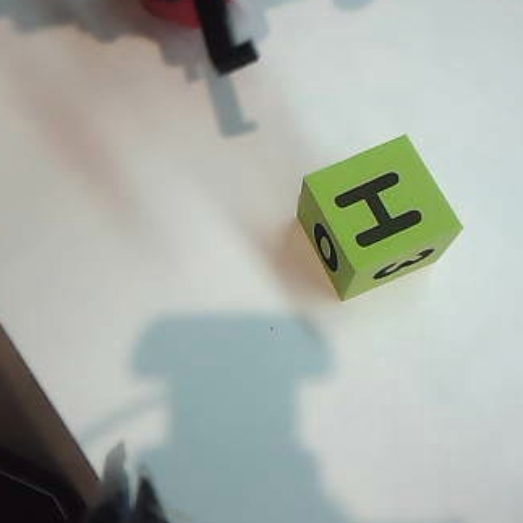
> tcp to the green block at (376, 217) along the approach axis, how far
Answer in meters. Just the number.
0.211
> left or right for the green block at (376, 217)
right
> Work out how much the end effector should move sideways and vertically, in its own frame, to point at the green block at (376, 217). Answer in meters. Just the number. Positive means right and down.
[0.081, 0.089]
